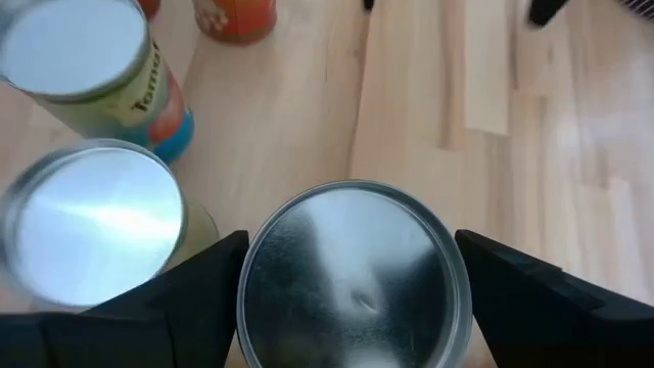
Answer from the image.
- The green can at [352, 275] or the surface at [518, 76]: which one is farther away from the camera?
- The more distant is the surface at [518, 76].
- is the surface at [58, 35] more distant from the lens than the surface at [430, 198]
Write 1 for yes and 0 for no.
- 0
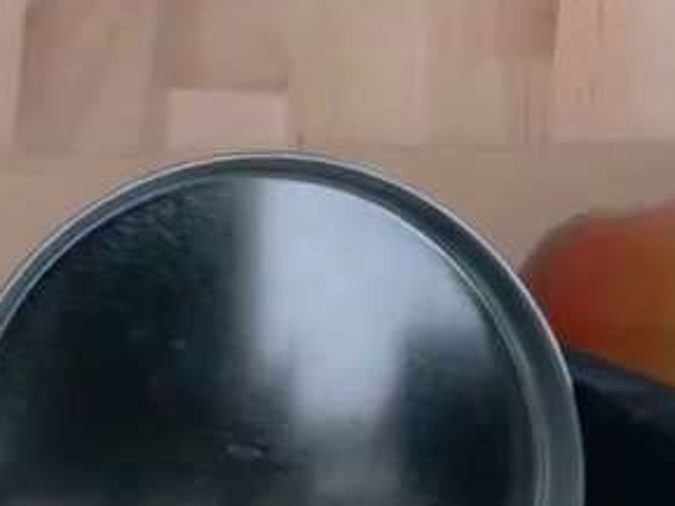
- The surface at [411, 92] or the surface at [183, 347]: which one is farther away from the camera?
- The more distant is the surface at [411, 92].
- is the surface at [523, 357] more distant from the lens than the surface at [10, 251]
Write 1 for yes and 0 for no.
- 0
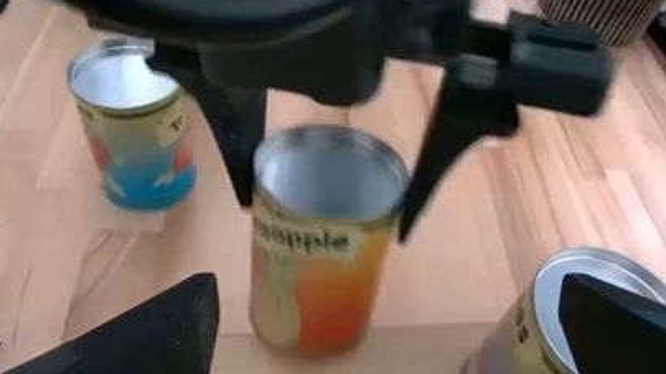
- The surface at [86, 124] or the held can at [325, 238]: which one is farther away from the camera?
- The more distant is the surface at [86, 124].
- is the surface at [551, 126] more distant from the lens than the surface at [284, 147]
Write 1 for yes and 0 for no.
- 1
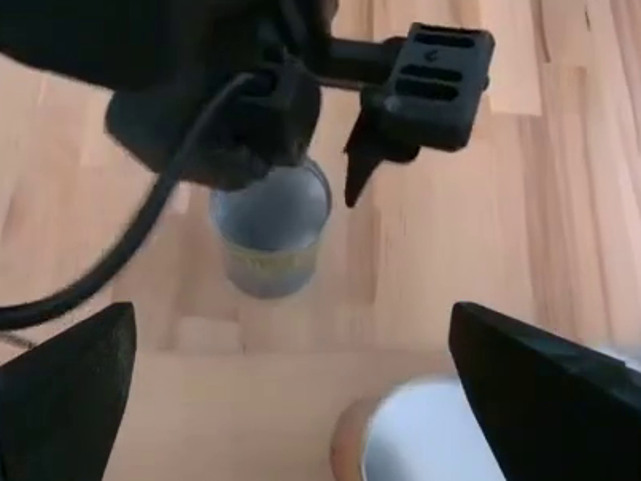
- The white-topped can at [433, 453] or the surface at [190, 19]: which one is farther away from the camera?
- The more distant is the white-topped can at [433, 453].
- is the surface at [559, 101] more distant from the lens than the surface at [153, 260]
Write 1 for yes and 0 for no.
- 1
